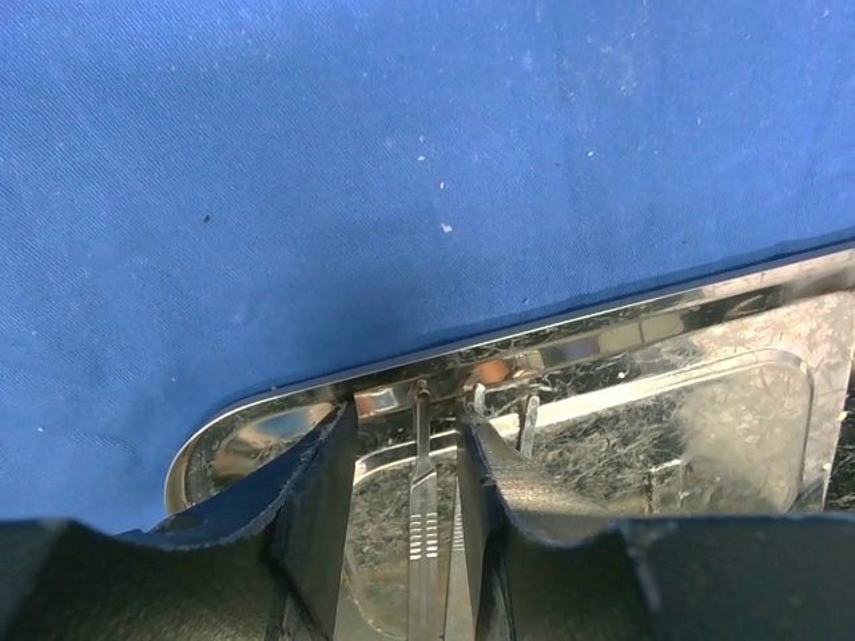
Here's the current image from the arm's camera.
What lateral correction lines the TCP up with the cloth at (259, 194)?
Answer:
left by 3.2 cm
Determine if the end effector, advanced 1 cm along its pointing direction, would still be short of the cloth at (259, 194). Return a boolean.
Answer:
true
